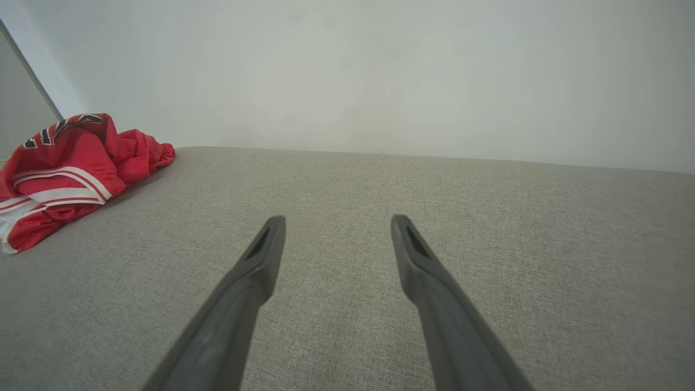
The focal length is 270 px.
Query: what is distance between pixel (67, 340) and pixel (511, 55)
[a] 0.607 metres
[b] 0.142 metres
[c] 0.294 metres
[d] 1.252 metres
Result: [a] 0.607 metres
Query: Estimate the camera's range to pixel (67, 340).
[a] 0.786 metres
[b] 0.396 metres
[c] 0.199 metres
[d] 1.562 metres
Result: [c] 0.199 metres
Query: How far into the scene is pixel (298, 372), counting from the camera?
[a] 0.229 metres
[b] 0.159 metres
Result: [b] 0.159 metres
Query: Distance from camera to pixel (231, 152): does it exceed 0.26 metres?
[a] No
[b] Yes
Result: [b] Yes
Query: Can you tell how far pixel (197, 156) is from the camera?
[a] 0.468 metres
[b] 0.702 metres
[c] 1.054 metres
Result: [a] 0.468 metres
